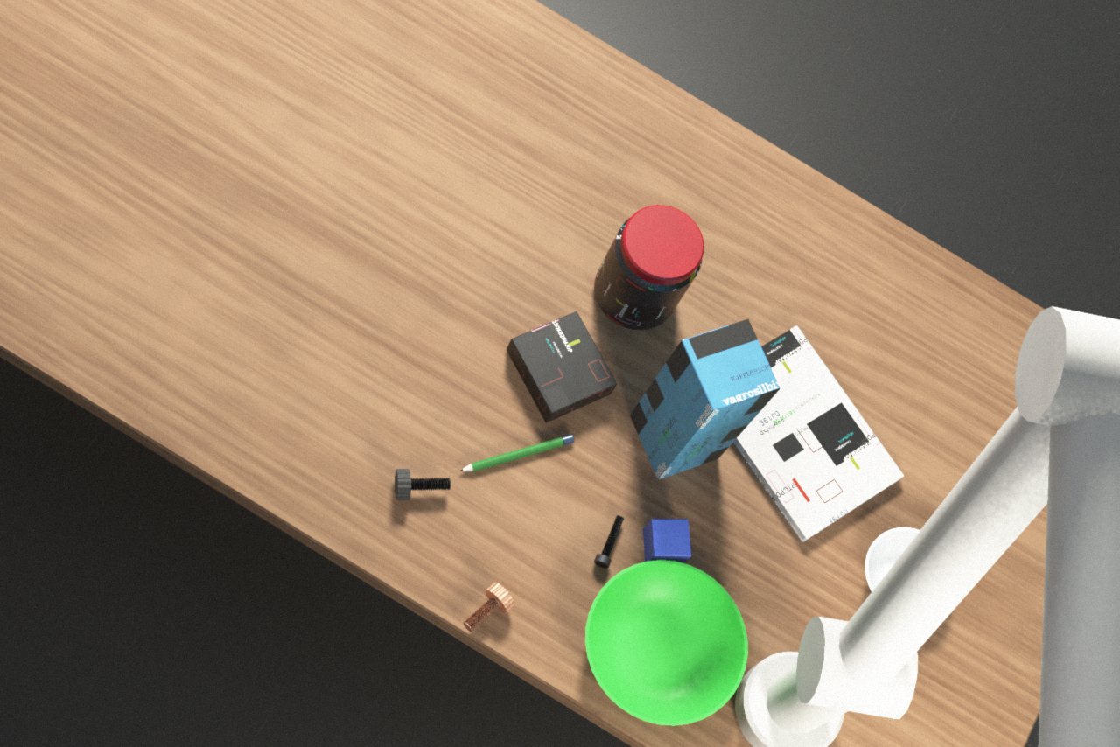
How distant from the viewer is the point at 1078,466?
42.31 inches

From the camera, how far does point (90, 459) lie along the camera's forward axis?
2.197 meters

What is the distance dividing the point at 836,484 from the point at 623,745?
2.109 ft

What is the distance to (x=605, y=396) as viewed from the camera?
1.698 meters

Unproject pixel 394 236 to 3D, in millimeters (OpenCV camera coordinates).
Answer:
(-163, -135, 1718)

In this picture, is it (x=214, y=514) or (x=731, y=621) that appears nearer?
(x=731, y=621)

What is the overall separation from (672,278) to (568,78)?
31.0 centimetres

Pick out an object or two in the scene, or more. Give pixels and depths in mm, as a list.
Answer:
- bolt (605, 555): 1630 mm
- jar (649, 267): 1624 mm

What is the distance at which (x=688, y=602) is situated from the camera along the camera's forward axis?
1630 millimetres

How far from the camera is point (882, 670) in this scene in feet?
4.548

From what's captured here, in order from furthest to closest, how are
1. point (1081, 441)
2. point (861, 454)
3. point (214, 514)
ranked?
point (214, 514) > point (861, 454) > point (1081, 441)

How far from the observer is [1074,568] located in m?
1.074

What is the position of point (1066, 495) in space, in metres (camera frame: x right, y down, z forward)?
(0.312, 0.075, 1.079)

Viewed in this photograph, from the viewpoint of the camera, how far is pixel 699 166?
1.814 metres

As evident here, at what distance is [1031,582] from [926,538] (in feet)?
1.648

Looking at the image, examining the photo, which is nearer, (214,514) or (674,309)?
(674,309)

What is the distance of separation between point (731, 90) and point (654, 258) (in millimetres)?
1015

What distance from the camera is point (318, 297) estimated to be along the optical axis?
1.679 meters
